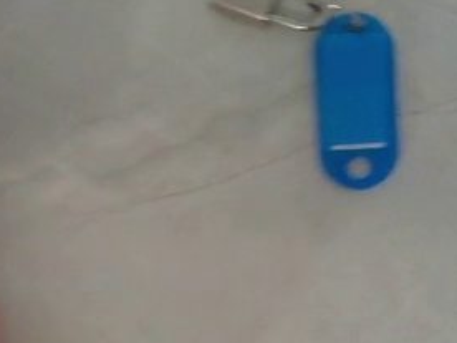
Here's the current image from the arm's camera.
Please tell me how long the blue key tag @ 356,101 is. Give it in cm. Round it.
5
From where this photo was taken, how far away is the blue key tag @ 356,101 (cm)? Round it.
18
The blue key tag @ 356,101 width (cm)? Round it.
2
